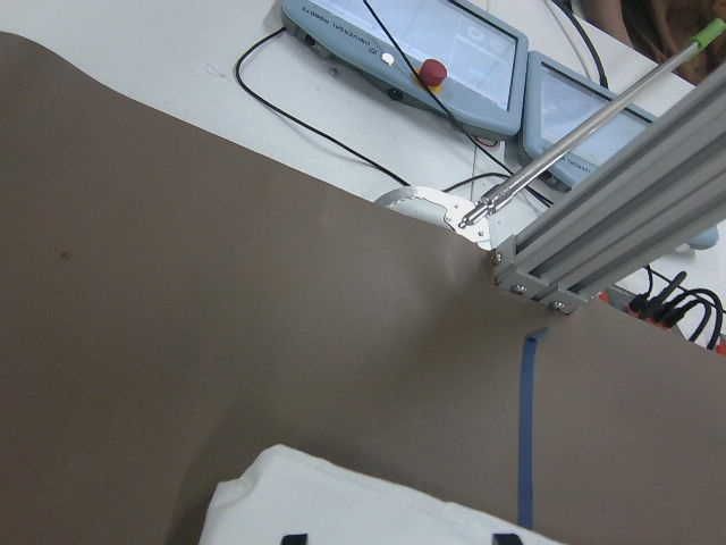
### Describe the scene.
A brown surface fills most of the view, with a white cloth-like item at the bottom and a strip of tape to the right. A grey metal beam and a thin silver rod come in from the upper right. Behind them, two tablet-like control devices and some black cables lie on a white surface.

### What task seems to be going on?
It may be handling the white cloth-like item at the bottom of the view, though the photo doesn't make the task certain.

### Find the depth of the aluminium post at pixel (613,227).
30.1 cm

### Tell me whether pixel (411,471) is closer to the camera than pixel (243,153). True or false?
true

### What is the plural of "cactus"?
Cacti or cactuses

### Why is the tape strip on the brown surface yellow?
The tape strip on the brown surface is actually blue.

